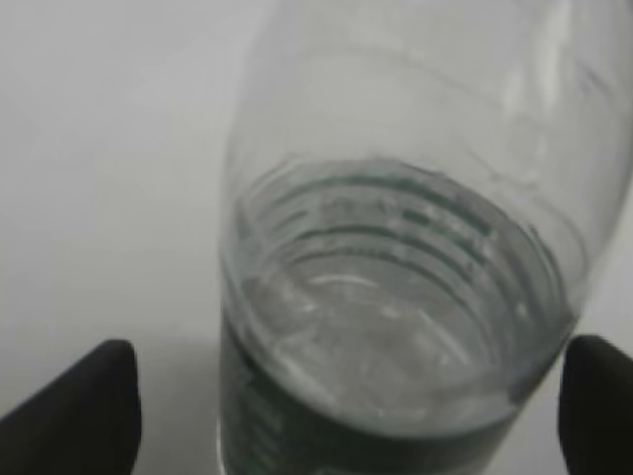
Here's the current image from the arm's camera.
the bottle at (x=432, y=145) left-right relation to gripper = right
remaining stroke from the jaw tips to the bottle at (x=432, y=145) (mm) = 160
